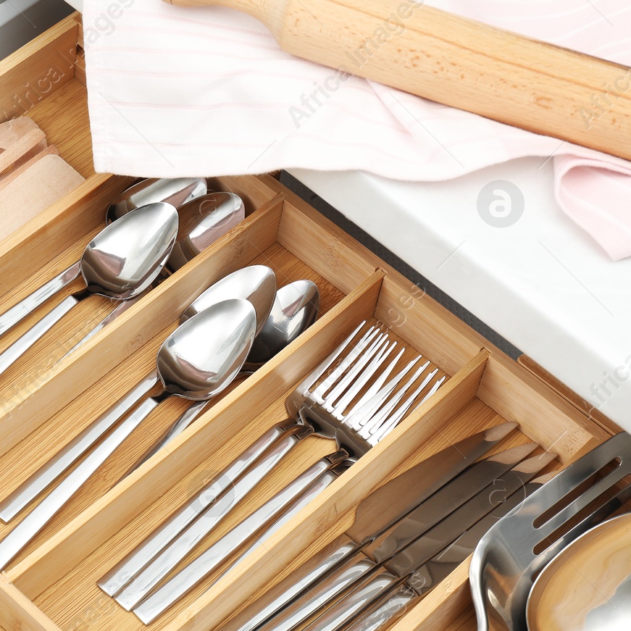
Prompt: Say the depth of the soup spoon near (56,465). Reply in plain English.
Response: It's roughly 86.7 cm from the lens.

Prompt: Camera-to-silver cutlery near (365,562) range? Reply in plain English.
Response: About 85.3 cm.

Prompt: What's the spatial distance between the silver spoon near (101,274) and the knife near (350,540)? Reply in plain English.
Response: It's about 19.1 cm.

Prompt: Between the silver cutlery near (365,562) and the soup spoon near (56,465), how far is it? Reply in plain English.
Response: It comes to 16.1 cm.

Prompt: How far off is the surface at (267,235) from whoever took this picture? Reply in plain English.
Response: Around 94.3 cm.

Prompt: How far does the camera sit from the serving spoon near (64,277)? Reply in plain English.
Response: Somewhere near 92.0 cm.

Prompt: Work out how far the serving spoon near (64,277) is from the surface at (447,267). Reply in plain English.
Response: Around 22.8 cm, point to point.

